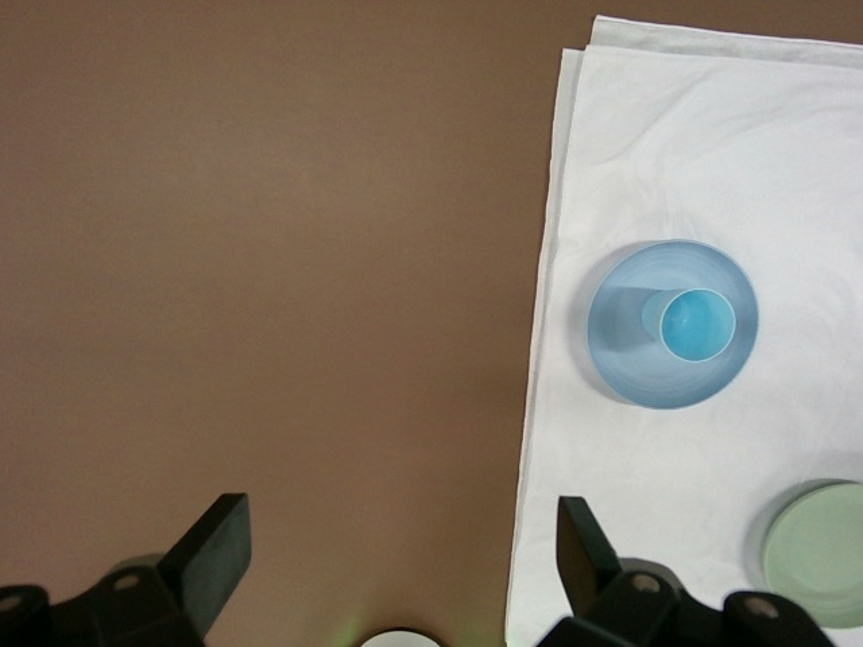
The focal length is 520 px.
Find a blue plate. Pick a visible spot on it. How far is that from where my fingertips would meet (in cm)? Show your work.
Where the fingertips would meet: pixel (402, 526), depth ≈ 16.4 cm
Blue plate: pixel (657, 380), depth ≈ 62.1 cm
Ahead = object depth − fingertip depth = 62.1 − 16.4 = 45.7 cm
Right of the fingertips ≈ 27.4 cm
Down from the fingertips ≈ -0.1 cm
Total distance = √(ahead² + right² + down²) = √(45.7² + 27.4² + (-0.1)²) = 53.3 cm
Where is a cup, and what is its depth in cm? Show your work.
Position in the image: (693, 322)
Opposite edges: (689, 289), (689, 360)
Size in the image = 360 − 289 = 71 px
True size ≈ 7.8 cm
Depth = focal length × true size / size in the image = 520 × 7.8 / 71 = 57.1 cm
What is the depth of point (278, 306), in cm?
62.4
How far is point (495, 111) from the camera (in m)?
0.582
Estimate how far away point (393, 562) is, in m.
0.676
